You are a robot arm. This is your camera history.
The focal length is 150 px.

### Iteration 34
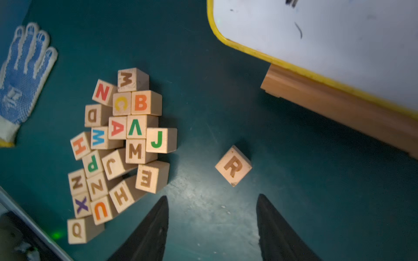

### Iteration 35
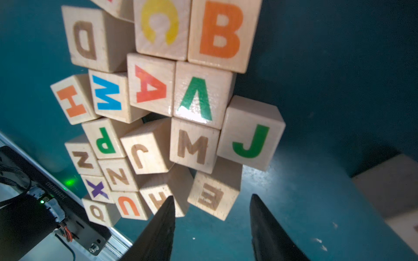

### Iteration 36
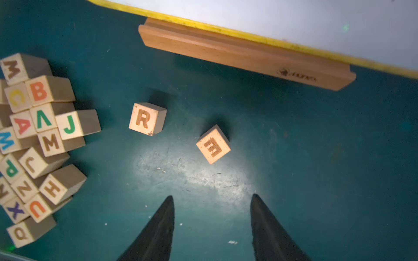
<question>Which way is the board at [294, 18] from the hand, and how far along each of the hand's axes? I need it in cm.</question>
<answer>6.7 cm to the right, 10.8 cm up and 8.6 cm forward</answer>
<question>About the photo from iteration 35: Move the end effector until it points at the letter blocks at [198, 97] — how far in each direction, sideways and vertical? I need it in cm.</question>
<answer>1.0 cm to the left and 6.6 cm up</answer>
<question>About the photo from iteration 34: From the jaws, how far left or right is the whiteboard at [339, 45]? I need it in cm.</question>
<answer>9.8 cm to the right</answer>
